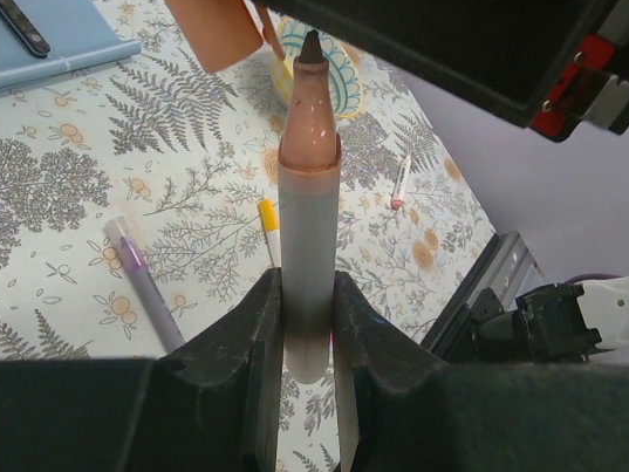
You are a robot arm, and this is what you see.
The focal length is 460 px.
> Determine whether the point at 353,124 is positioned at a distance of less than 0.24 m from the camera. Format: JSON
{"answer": false}
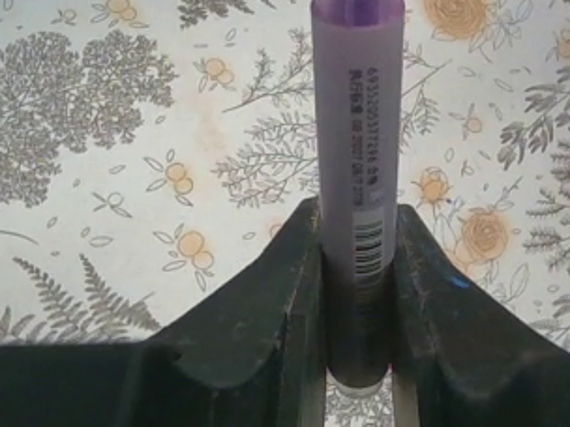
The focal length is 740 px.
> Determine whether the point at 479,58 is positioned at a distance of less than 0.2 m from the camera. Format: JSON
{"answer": false}
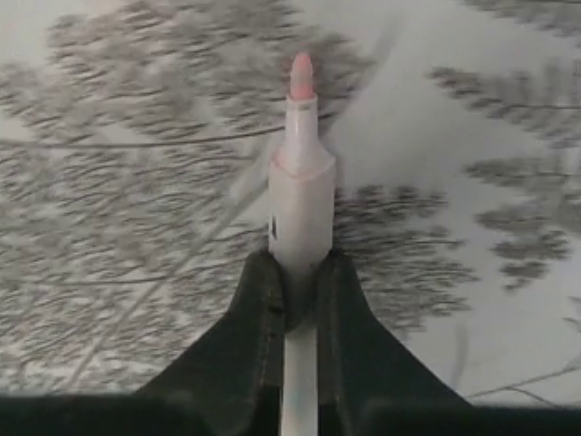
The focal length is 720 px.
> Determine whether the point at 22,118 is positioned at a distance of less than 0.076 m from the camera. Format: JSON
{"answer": false}
